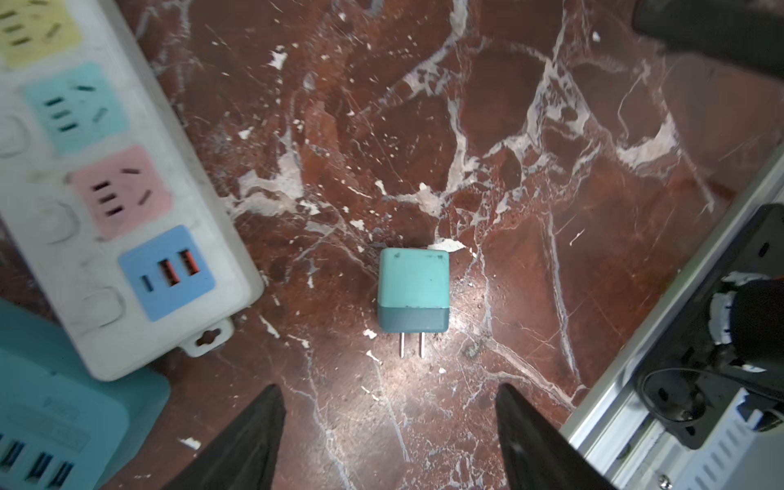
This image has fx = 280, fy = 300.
I'm trying to figure out which is farther from the gripper's fingertips, the teal power strip seen at (74, 422) or the teal plug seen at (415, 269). Which is it?
A: the teal plug B: the teal power strip
=> B
Taking the teal power strip seen at (74, 422) as the starting point, is the white multi-colour power strip seen at (118, 223) up or down in the frame?
A: down B: up
=> B
Horizontally, relative to the white multi-colour power strip seen at (118, 223), is the teal plug left or right in the picture?
A: right B: left
=> A
